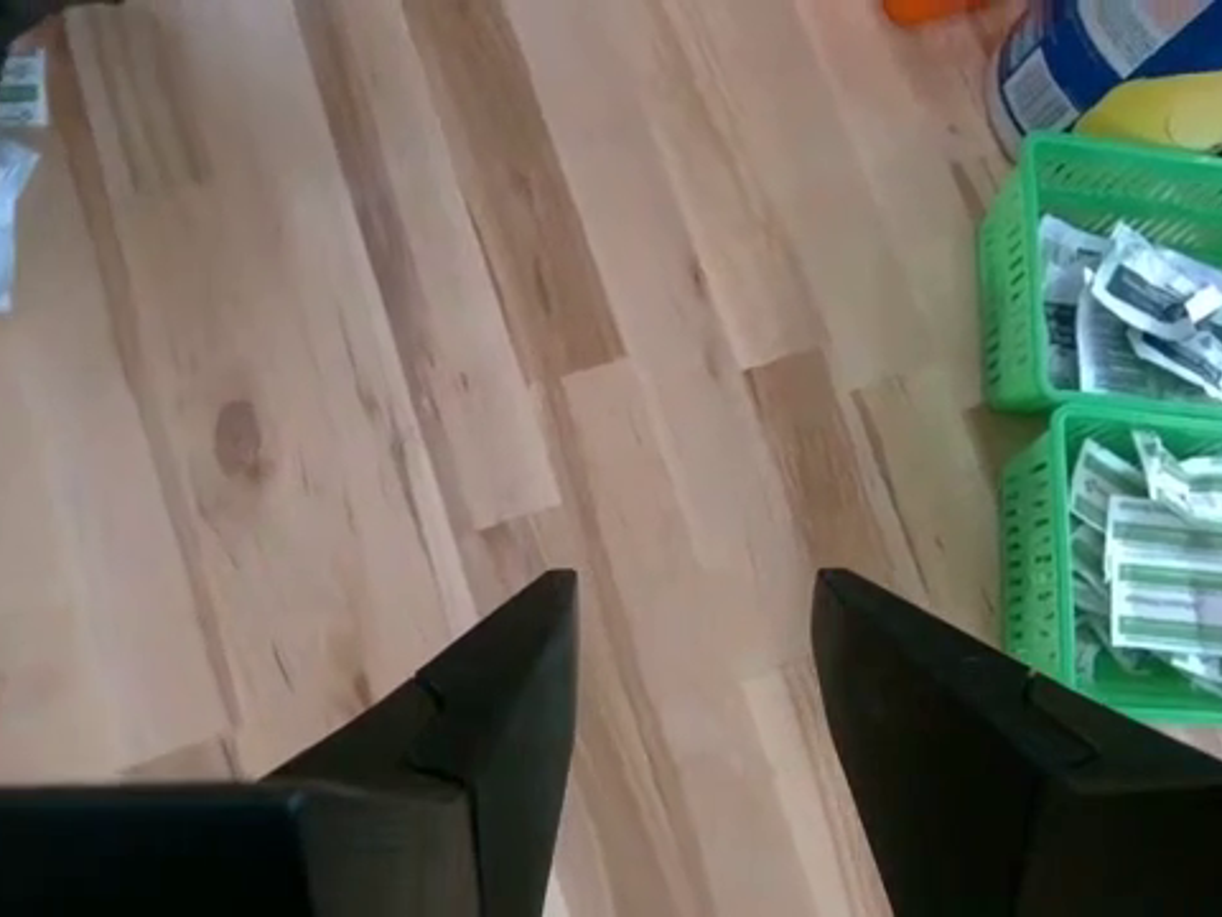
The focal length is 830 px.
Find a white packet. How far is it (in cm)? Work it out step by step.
Location: (1159, 289)
Opposite edges: (1101, 263), (1211, 315)
Size in pixels = sqrt((1211 - 1101)^2 + (315 - 263)^2) = 122 px
True size ≈ 4.8 cm
Depth = focal length * true size / size in pixels = 830 * 4.8 / 122 = 32.7 cm
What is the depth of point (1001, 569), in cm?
34.8
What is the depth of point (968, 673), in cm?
7.4
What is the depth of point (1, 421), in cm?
29.3
